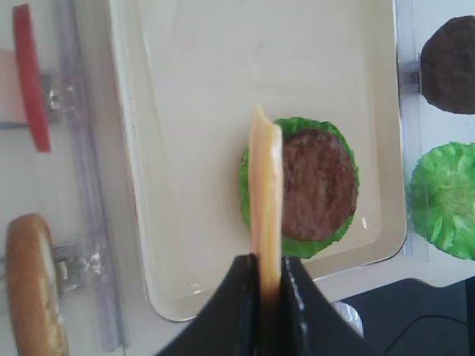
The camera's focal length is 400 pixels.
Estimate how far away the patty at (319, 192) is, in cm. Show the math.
True size: about 8.7 cm
Edges: (319, 240), (320, 130)
Size in the image = sqrt((320 - 319)^2 + (240 - 130)^2) = 110 px
Distance from the camera = focal length * true size / size in the image = 400 * 8.7 / 110 = 31.6 cm
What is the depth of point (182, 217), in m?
0.32
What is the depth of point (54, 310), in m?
0.20
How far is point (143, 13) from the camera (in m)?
0.30
